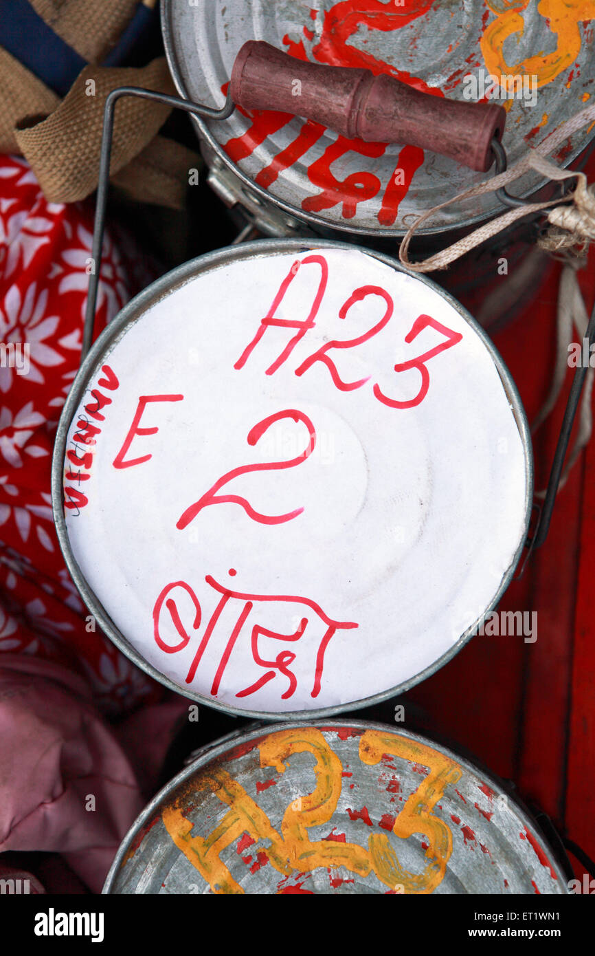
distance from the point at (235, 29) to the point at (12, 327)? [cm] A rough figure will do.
13 cm or so.
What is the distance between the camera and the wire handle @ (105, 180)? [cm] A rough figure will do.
I'd say 31 cm.
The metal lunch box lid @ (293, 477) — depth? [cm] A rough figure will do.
29 cm, roughly.
